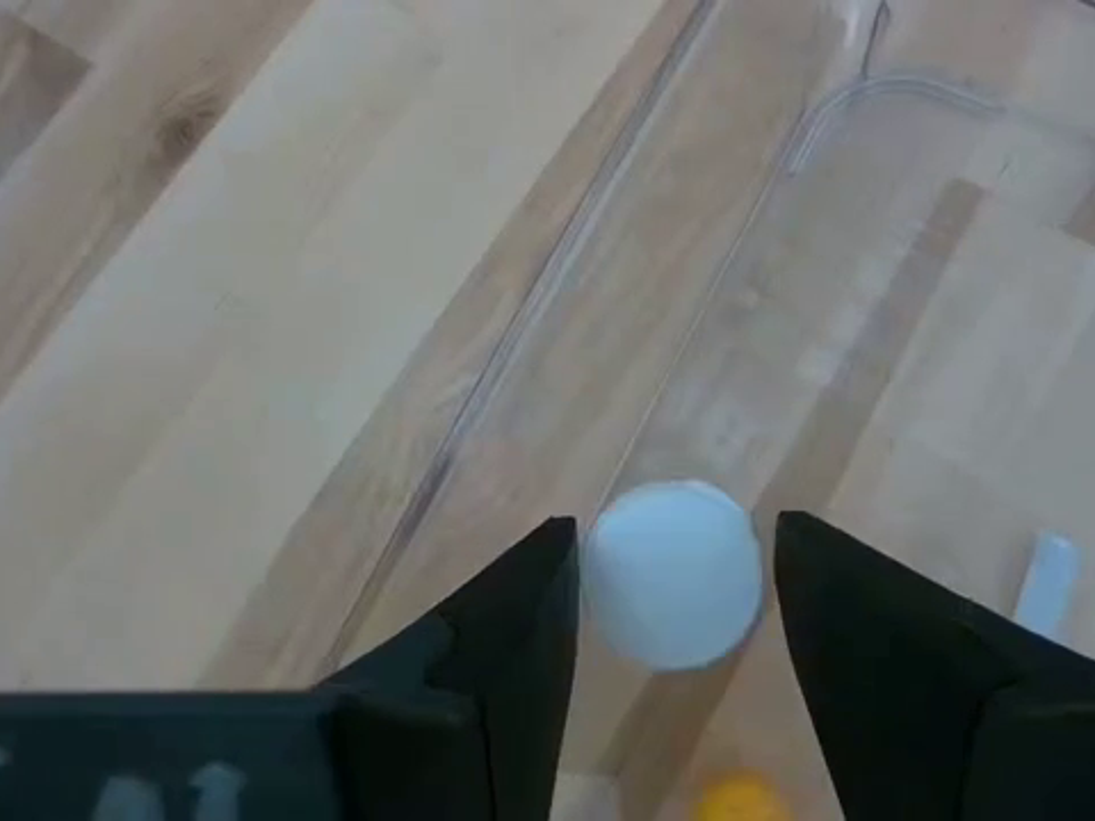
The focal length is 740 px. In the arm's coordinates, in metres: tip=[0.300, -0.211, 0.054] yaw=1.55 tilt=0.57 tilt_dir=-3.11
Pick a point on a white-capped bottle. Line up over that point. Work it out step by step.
White-capped bottle: at (671, 573)
Where the gripper would land: (672, 547)
Error right in the picture ~ -0.001 m
Error up in the picture ~ -0.004 m
Picture right, in the arm's axes = (cos(yaw), sin(yaw)) = (cos(1.55), sin(1.55)) = (0.021, 1.000)
Picture up, in the arm's axes = (-sin(yaw), cos(yaw)) = (-1.000, 0.021)
Move = error right * picture right + error up * picture up = -0.001 * (0.021, 1.000) + (-0.004) * (-1.000, 0.021) = (0.004, -0.001) m
Target = tip + move = (0.300, -0.211) + (0.004, -0.001) = (0.304, -0.212) m
Length of the move = sqrt(0.004**2 + (-0.001)**2) = 0.004 m
Already lined up (within 0.02 m)? 0.004 < 0.02, so yes
